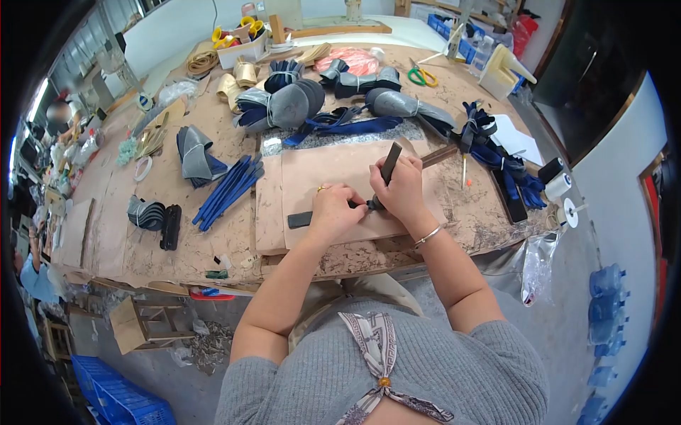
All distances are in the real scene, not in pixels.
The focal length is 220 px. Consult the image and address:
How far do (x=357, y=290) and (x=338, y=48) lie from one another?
30.87 inches

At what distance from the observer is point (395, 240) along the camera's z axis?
0.41 m

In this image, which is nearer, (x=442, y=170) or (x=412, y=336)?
(x=412, y=336)

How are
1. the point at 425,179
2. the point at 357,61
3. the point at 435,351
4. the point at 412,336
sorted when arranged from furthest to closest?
the point at 357,61 → the point at 425,179 → the point at 412,336 → the point at 435,351

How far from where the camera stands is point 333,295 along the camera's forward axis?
0.56 metres

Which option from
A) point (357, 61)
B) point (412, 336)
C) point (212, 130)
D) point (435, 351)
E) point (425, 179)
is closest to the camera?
point (435, 351)

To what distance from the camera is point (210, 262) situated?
384 mm

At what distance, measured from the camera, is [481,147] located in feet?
1.50

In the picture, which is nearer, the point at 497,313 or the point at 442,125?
the point at 497,313

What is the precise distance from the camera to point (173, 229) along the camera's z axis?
39.2 cm

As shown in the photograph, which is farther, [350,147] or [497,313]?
[350,147]

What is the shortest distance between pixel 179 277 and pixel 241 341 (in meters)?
0.24

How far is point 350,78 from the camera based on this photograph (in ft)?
1.70

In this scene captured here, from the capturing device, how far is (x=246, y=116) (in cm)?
45.4

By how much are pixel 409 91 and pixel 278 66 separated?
0.40m

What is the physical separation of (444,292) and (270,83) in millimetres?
650

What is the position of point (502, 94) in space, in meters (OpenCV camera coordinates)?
(0.583, -0.422, 0.553)

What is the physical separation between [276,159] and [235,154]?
128 mm

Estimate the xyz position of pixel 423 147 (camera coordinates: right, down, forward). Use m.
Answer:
(0.189, -0.147, 0.472)

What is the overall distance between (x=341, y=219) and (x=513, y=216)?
1.440ft

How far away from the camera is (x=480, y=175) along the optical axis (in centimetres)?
47.0

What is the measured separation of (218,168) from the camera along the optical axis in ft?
1.43

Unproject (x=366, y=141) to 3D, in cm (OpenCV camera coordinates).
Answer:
(5.3, -15.4, 47.6)
